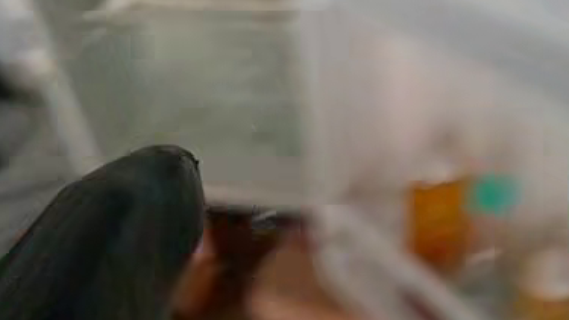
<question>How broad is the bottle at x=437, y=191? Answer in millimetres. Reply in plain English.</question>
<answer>The true width of the bottle at x=437, y=191 is 49 millimetres.</answer>
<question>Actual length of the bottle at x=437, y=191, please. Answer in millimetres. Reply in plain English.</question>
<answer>The maximum extent of the bottle at x=437, y=191 is roughly 112 millimetres.</answer>
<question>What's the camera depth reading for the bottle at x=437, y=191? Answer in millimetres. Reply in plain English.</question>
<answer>In this image, the depth of the bottle at x=437, y=191 is roughly 507 millimetres.</answer>
